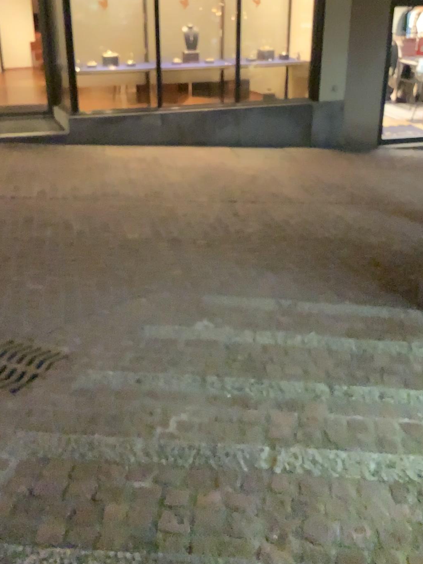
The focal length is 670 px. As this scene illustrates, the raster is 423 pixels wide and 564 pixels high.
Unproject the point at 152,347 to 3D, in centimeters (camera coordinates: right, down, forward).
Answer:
(-31, 34, 350)

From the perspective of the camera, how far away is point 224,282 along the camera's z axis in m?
4.58

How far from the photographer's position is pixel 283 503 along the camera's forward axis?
7.22 feet

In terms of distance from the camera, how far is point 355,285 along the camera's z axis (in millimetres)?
4687

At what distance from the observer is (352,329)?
12.7ft

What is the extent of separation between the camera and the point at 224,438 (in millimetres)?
2614

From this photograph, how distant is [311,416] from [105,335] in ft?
4.34

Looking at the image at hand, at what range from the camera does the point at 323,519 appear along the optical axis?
212 cm

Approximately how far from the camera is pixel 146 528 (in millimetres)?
2089

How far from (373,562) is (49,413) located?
4.77 feet

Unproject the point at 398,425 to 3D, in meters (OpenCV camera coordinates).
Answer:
(0.74, 0.57, 2.69)

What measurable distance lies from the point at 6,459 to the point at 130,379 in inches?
31.6

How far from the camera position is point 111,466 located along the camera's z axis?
2419 mm

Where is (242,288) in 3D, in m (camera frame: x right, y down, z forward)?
(0.21, 0.04, 4.49)

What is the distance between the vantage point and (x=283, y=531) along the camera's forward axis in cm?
206
